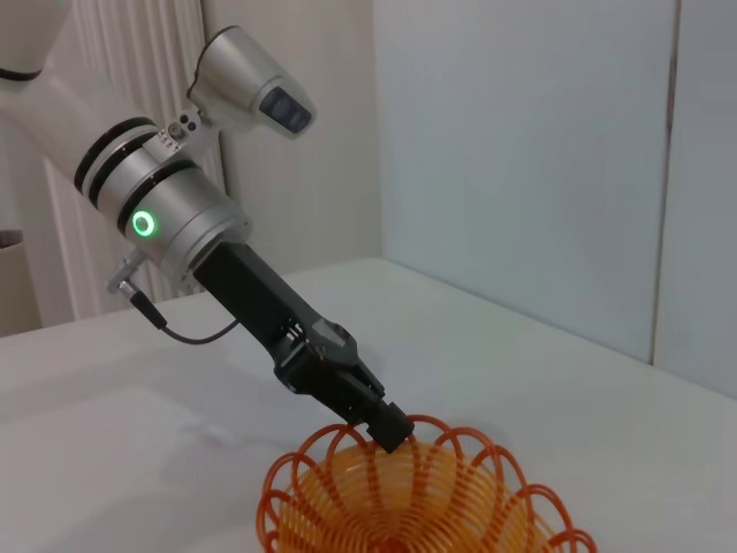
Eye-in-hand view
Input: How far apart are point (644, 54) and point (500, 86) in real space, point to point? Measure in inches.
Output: Roughly 6.2 inches in a straight line.
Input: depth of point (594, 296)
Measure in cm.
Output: 59.6 centimetres from the camera.
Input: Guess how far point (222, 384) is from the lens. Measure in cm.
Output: I'd estimate 57.8 centimetres.
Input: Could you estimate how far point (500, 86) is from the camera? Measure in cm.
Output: Roughly 64.8 centimetres from the viewpoint.
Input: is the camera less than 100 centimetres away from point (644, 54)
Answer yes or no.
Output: yes
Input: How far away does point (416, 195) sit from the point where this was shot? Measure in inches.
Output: Estimated at 31.9 inches.
